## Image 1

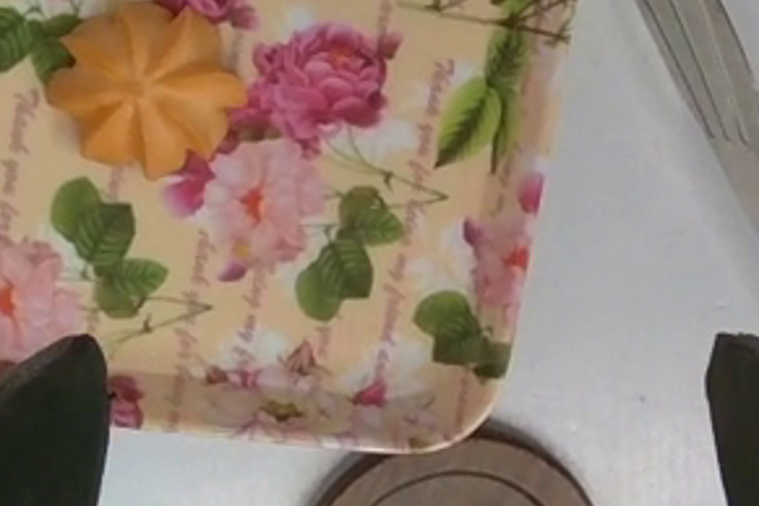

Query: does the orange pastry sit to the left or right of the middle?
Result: left
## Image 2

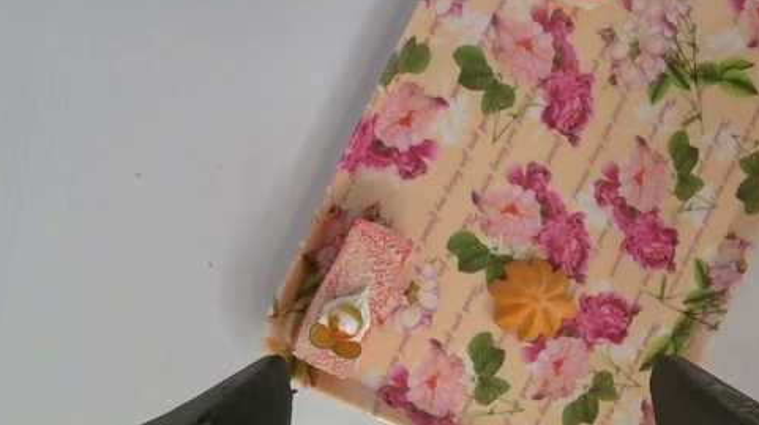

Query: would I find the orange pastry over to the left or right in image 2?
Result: right
